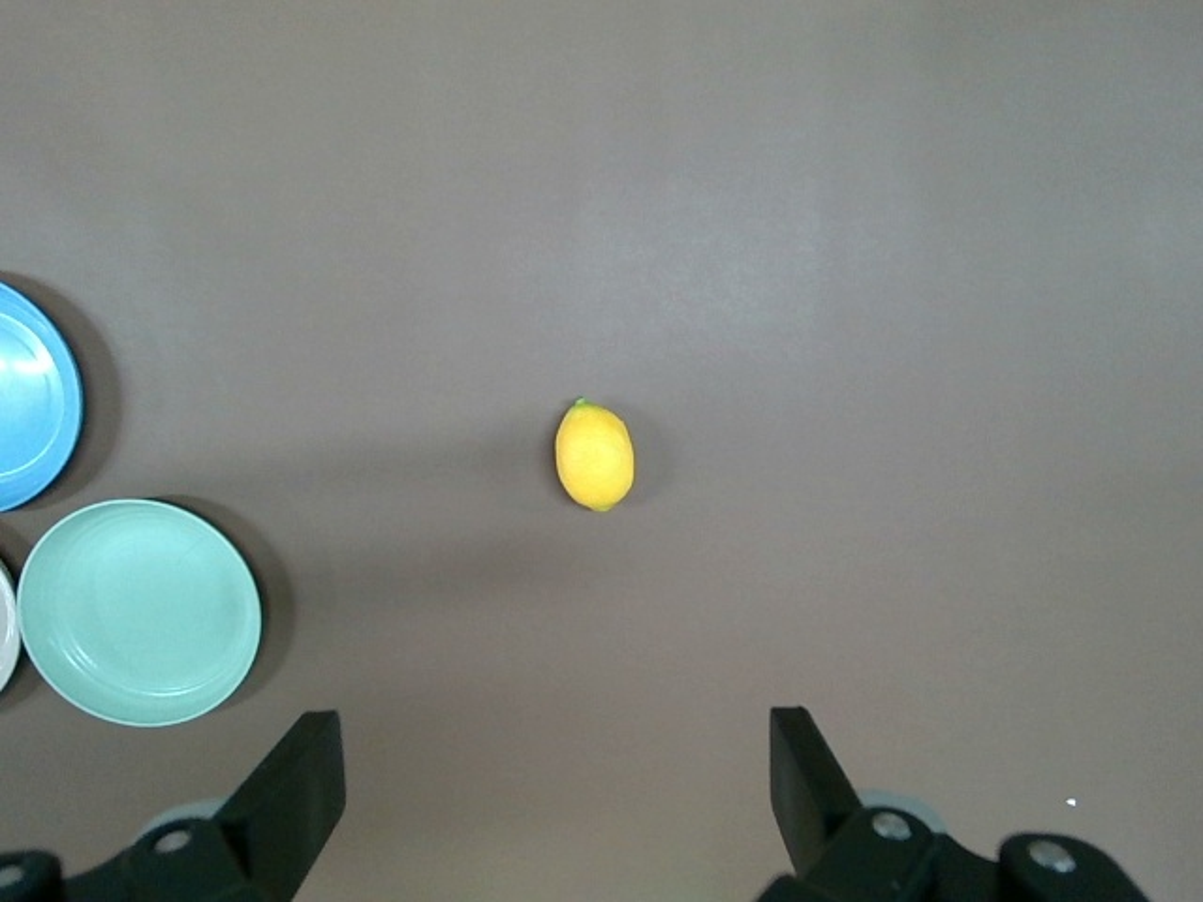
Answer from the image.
The photo places the mint-green plate at (136, 611) at a depth of 0.614 m.
The physical width of the lemon at (594, 457) comes out to 0.063 m.
The camera sees the lemon at (594, 457) at a depth of 0.554 m.
